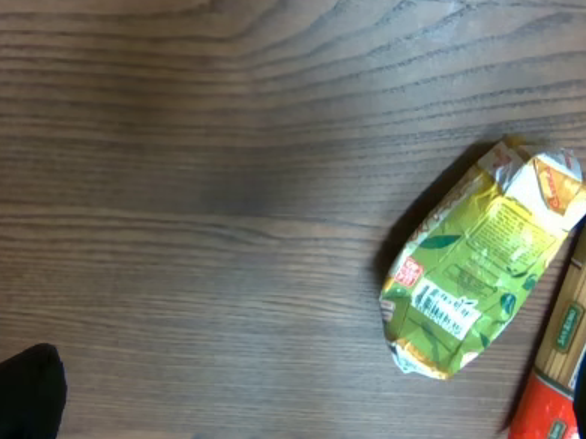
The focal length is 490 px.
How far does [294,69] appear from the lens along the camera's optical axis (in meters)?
0.258

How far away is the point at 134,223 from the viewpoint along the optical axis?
293 millimetres

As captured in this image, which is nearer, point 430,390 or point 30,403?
point 30,403

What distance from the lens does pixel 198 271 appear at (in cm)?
30.3

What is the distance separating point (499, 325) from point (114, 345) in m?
0.238

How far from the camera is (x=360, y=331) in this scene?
0.315 meters

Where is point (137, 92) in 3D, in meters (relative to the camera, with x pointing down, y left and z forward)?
(-0.069, 0.084, 0.265)

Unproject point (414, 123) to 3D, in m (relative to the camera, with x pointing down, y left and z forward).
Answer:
(-0.053, -0.068, 0.266)

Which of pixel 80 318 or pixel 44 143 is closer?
pixel 44 143

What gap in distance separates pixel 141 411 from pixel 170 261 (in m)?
0.118

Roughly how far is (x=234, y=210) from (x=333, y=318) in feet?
0.309

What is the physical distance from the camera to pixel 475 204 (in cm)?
23.8

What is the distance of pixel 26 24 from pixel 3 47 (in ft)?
0.059

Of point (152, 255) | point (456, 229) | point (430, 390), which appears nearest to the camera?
point (456, 229)

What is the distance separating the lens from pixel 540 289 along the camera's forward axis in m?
0.300

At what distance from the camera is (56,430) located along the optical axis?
97 mm

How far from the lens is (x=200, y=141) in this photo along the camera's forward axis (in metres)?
0.273

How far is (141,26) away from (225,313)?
0.175 metres

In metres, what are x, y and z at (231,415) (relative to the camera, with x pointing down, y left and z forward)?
(0.135, 0.042, 0.342)

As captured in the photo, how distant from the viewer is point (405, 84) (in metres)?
0.259

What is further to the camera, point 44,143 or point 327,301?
point 327,301

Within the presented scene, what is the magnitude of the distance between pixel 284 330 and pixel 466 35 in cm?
20.6

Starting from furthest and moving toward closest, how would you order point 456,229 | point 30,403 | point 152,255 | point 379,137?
1. point 152,255
2. point 379,137
3. point 456,229
4. point 30,403
